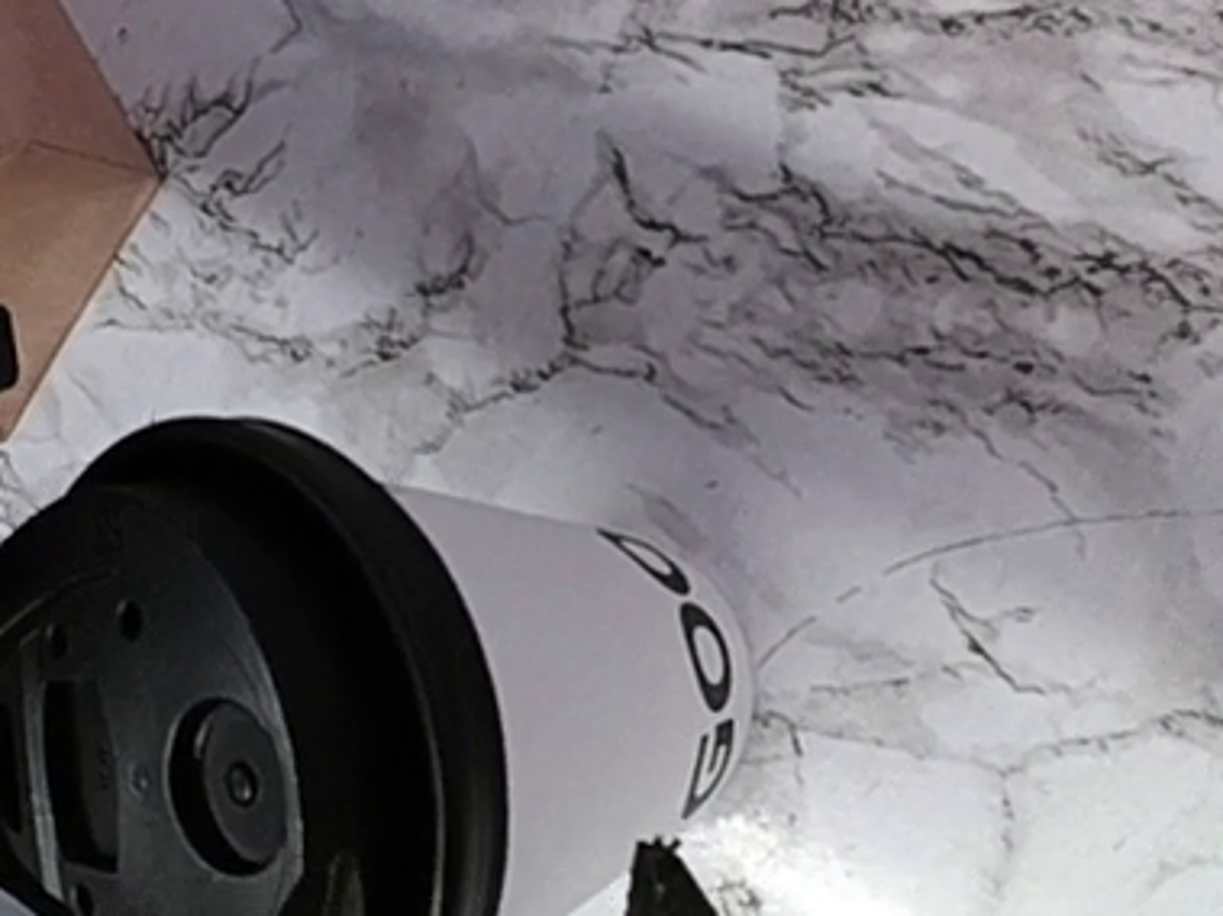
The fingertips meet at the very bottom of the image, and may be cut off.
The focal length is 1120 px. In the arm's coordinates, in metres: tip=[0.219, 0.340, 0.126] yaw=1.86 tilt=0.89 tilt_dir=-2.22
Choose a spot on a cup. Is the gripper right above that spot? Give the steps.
Cup: pixel (253, 659)
Spot straight below the gripper: (869, 740)
Error right in the picture ≈ -0.023 m
Error up in the picture ≈ 0.024 m
Picture right, in the arm's axes = (cos(yaw), sin(yaw)) = (cos(1.86), sin(1.86)) = (-0.285, 0.958)
Picture up, in the arm's axes = (-sin(yaw), cos(yaw)) = (-0.958, -0.285)
Move = error right * picture right + error up * picture up = -0.023 * (-0.285, 0.958) + 0.024 * (-0.958, -0.285) = (-0.016, -0.029) m
Goal = tip + move = (0.219, 0.340) + (-0.016, -0.029) = (0.203, 0.311) m
Length of the move = sqrt((-0.016)^2 + (-0.029)^2) = 0.033 m
Lined up (within 0.02 m)? 0.033 >= 0.02, so no
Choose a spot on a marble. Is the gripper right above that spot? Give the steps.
Marble: pixel (998, 243)
Spot straight below the gripper: (869, 740)
Error right in the picture ≈ 0.031 m
Error up in the picture ≈ 0.087 m
Picture right, in the arm's axes = (cos(yaw), sin(yaw)) = (cos(1.86), sin(1.86)) = (-0.285, 0.958)
Picture up, in the arm's axes = (-sin(yaw), cos(yaw)) = (-0.958, -0.285)
Move = error right * picture right + error up * picture up = 0.031 * (-0.285, 0.958) + 0.087 * (-0.958, -0.285) = (-0.092, 0.005) m
Goal = tip + move = (0.219, 0.340) + (-0.092, 0.005) = (0.127, 0.345) m
Length of the move = sqrt((-0.092)^2 + 0.005^2) = 0.092 m
Lined up (within 0.02 m)? 0.092 >= 0.02, so no
